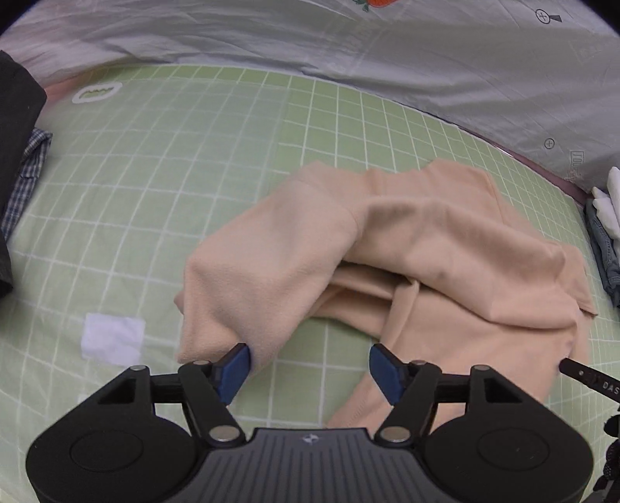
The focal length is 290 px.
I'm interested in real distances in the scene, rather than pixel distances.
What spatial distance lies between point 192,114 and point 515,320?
17.28 inches

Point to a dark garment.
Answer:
[15,154]

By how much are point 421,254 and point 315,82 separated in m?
0.34

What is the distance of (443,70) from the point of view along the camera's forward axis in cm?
35.1

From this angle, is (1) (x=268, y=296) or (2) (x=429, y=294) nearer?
(1) (x=268, y=296)

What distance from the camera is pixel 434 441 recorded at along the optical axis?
54mm

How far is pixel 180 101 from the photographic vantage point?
0.999ft

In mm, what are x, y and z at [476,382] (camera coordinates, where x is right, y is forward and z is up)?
(54, 78, -33)

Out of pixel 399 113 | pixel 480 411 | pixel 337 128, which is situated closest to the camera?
pixel 480 411

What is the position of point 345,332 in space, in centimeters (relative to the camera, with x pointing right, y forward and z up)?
(2.9, 23.0, -4.2)

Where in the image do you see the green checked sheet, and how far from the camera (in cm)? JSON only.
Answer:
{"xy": [174, 163], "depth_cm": 26.2}

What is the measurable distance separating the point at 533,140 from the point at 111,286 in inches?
28.39

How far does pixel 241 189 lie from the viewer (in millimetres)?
264

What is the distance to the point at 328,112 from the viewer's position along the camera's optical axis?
348 mm

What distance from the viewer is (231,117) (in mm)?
306

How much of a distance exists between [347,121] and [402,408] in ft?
1.23

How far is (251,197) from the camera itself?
0.863 ft

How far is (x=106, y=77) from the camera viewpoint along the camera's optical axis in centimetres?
31.0

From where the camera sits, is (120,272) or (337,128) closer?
(120,272)
